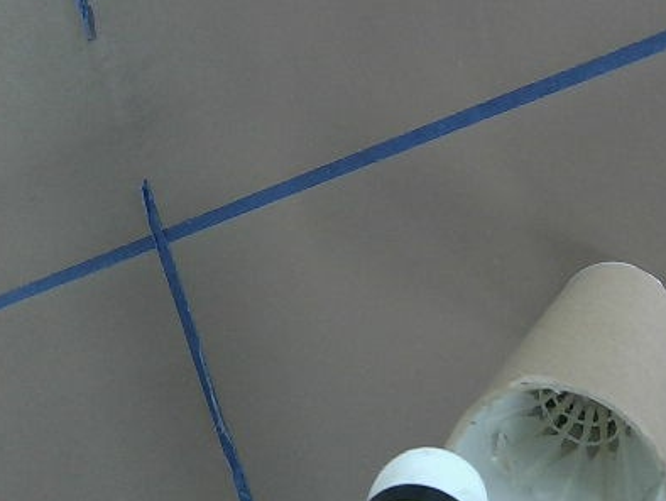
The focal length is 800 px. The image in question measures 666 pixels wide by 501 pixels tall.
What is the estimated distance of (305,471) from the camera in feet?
1.522

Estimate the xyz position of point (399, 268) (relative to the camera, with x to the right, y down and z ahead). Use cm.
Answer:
(3.7, 1.0, 43.7)

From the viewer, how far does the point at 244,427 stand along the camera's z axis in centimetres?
47.4

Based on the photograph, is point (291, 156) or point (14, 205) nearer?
point (291, 156)

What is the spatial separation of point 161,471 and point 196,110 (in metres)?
0.215

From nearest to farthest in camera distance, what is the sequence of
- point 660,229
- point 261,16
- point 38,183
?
point 660,229 → point 261,16 → point 38,183

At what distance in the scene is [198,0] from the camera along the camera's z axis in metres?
0.466

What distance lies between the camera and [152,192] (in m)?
0.482

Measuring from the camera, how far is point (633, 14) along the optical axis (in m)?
0.368

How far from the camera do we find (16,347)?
52.9cm

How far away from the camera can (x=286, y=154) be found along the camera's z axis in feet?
1.487

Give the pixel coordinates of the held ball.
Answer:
(423, 495)

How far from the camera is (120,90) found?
495 mm

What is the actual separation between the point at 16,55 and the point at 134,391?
0.739 feet

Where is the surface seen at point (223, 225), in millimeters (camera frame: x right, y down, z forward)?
(-62, -14, 465)

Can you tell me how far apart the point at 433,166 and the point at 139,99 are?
19.0 cm

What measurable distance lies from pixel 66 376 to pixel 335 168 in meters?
0.219

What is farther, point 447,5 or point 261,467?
point 261,467
